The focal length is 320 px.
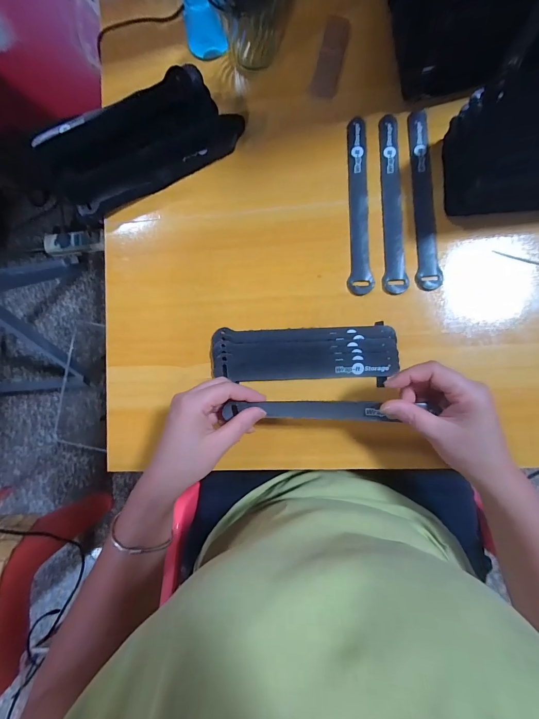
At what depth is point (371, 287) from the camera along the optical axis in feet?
1.164

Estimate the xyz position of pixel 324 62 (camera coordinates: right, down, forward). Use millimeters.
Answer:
(68, -364, 388)

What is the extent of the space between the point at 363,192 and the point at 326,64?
6.80 inches

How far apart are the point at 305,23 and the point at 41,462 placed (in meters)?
1.178

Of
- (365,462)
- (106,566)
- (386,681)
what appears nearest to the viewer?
(386,681)

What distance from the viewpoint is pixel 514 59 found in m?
0.336

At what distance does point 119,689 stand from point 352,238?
41.1 cm

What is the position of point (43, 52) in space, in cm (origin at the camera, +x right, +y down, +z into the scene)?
(-37.4, -50.6, 52.2)

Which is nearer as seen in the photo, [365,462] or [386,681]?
[386,681]

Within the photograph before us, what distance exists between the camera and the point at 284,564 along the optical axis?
20.0 centimetres

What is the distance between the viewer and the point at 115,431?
0.383 meters

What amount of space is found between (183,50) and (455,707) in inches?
26.40

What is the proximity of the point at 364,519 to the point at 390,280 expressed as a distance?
253mm

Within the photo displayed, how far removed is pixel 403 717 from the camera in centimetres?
15.6

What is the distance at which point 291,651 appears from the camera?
16.8cm

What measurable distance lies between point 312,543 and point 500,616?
0.374 feet

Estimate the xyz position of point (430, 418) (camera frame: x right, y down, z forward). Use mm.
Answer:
(137, 50, 271)

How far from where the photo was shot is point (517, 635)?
0.177m

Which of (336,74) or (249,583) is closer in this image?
(249,583)

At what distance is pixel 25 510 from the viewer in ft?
3.182

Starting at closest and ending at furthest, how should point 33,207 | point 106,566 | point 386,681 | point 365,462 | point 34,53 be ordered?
1. point 386,681
2. point 106,566
3. point 365,462
4. point 34,53
5. point 33,207

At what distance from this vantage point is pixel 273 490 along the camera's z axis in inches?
15.59

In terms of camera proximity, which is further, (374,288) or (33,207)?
(33,207)
